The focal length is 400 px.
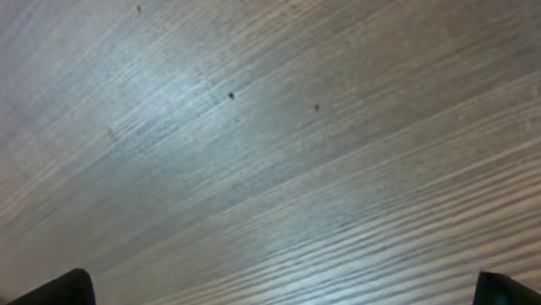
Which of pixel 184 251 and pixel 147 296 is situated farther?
pixel 147 296

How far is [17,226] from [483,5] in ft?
1.297

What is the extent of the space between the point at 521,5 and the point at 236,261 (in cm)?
23.8

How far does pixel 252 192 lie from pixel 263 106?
0.197ft

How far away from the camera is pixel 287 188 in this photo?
0.261 metres

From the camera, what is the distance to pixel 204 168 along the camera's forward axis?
10.90 inches

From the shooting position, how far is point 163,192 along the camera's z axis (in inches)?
11.64

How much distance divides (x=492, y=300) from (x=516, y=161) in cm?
15.2

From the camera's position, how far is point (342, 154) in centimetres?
24.1

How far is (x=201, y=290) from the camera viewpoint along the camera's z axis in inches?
12.53

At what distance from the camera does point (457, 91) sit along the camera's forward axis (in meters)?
0.207

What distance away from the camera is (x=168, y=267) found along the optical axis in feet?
1.052

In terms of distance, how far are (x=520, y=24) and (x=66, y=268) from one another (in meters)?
0.386

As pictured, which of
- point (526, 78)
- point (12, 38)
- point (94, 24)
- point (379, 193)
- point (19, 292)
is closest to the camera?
point (526, 78)

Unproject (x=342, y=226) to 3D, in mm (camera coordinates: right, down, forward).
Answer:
(47, 48, 258)

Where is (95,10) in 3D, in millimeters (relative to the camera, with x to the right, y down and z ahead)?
(-113, -92, 262)

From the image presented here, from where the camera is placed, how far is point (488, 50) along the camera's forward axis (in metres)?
0.196

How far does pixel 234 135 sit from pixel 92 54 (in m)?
0.112

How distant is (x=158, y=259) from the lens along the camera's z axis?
1.055ft

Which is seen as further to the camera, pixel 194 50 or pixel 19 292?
pixel 19 292

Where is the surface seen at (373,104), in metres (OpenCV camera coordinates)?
(0.059, -0.027, 0.224)

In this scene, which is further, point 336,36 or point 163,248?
point 163,248

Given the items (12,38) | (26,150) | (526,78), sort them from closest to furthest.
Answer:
(526,78), (12,38), (26,150)
